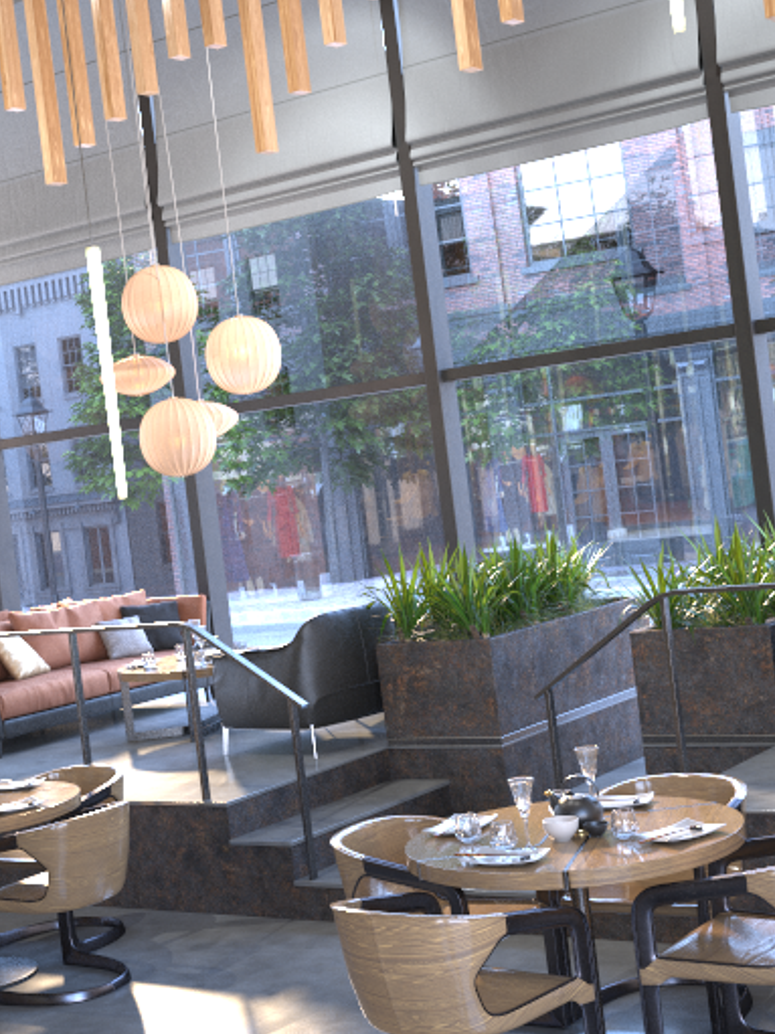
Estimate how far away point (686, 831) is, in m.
5.563
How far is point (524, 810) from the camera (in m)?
5.613
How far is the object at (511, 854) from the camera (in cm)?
555.7
